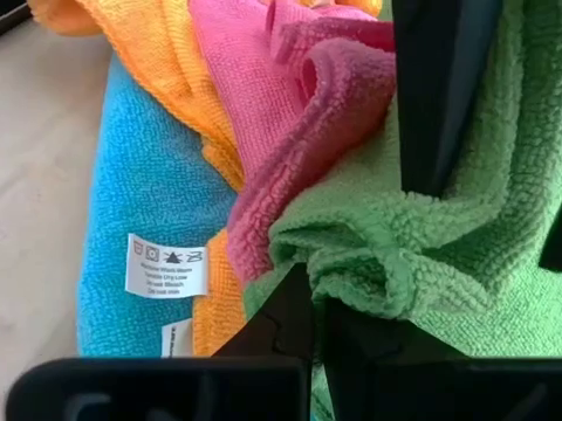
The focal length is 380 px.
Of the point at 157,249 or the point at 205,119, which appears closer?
the point at 157,249

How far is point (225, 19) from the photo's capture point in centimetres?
15.8

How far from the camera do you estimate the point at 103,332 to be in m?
0.124

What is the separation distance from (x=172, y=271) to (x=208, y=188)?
4.2 cm

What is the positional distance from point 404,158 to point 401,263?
2.2cm

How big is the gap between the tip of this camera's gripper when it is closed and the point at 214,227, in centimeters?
6.3

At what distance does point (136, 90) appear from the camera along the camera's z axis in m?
0.163

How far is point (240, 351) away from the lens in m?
0.060

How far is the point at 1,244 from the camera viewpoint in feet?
0.463

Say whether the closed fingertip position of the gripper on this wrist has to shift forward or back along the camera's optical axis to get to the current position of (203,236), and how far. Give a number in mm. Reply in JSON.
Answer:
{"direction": "forward", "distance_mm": 44}

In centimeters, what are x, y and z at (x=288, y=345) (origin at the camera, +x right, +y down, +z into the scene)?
(0.1, 2.2, 6.2)

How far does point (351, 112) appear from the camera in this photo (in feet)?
0.326

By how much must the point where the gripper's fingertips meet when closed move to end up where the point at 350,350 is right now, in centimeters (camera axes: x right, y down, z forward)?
(0.2, 0.7, -3.7)

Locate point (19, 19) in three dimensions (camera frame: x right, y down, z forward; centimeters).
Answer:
(-12.0, -8.8, 17.4)

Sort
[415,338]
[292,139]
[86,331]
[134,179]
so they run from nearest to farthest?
[415,338] < [292,139] < [86,331] < [134,179]

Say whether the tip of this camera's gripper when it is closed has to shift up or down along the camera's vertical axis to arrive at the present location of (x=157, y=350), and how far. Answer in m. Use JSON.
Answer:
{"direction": "down", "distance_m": 0.026}

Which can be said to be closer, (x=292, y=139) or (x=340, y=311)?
(x=340, y=311)

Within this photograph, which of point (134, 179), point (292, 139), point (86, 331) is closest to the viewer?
point (292, 139)

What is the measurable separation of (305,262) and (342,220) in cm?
2.3

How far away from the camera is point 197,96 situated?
0.544 feet

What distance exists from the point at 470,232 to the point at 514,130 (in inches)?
0.88

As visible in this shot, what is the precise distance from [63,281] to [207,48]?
0.352 ft

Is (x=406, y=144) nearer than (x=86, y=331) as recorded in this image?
Yes

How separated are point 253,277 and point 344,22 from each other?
0.290 feet

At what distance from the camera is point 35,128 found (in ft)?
0.532

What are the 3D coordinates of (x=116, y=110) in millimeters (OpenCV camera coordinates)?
(-68, -41, 157)

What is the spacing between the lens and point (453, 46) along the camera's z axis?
2.58 inches
